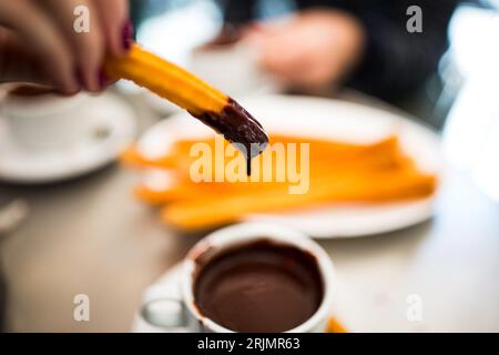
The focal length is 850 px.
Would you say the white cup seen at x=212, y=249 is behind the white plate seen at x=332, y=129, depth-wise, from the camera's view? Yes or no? No.
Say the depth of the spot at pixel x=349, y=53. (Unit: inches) ~30.4 inches.
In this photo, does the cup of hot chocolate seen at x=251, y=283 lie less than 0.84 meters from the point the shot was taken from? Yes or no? Yes.
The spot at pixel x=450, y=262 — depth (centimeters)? ~52.8 centimeters.
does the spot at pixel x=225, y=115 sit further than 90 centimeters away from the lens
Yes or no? No.
